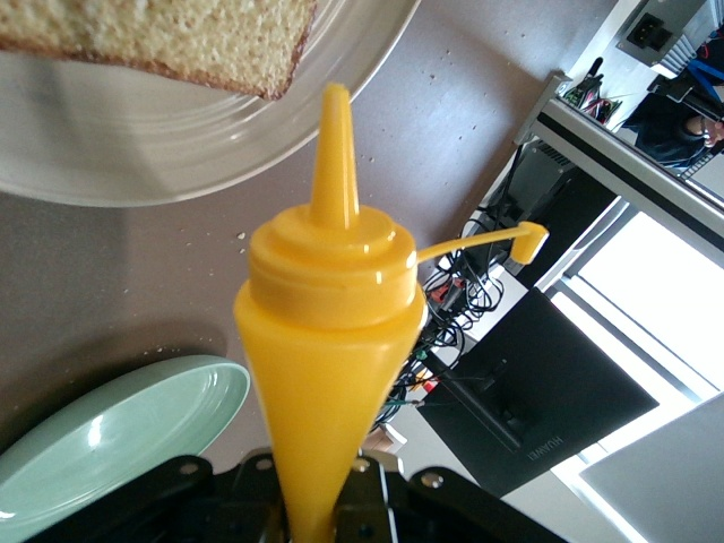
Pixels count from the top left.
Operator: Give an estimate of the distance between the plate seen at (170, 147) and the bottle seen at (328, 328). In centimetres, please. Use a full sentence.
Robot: From the plate seen at (170, 147) to the bottle seen at (328, 328) it is 11.7cm.
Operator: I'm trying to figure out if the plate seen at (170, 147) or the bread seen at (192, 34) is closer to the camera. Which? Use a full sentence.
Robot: When the plate seen at (170, 147) and the bread seen at (192, 34) are compared by distance to the camera, the closer is the bread.
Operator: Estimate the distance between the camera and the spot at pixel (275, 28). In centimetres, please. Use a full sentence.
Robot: The camera sees the spot at pixel (275, 28) at a depth of 15.5cm.
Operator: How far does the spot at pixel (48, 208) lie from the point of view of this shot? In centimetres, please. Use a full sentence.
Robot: The spot at pixel (48, 208) has a depth from the camera of 16.5cm.
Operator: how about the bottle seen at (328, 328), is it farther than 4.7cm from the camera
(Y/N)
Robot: Y
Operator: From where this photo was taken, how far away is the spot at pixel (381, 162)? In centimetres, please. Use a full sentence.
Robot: In this image, the depth of the spot at pixel (381, 162) is roughly 32.7cm.
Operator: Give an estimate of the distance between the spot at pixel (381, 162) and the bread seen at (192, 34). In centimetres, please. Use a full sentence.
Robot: Going straight from the spot at pixel (381, 162) to the bread seen at (192, 34) covers 20.3cm.
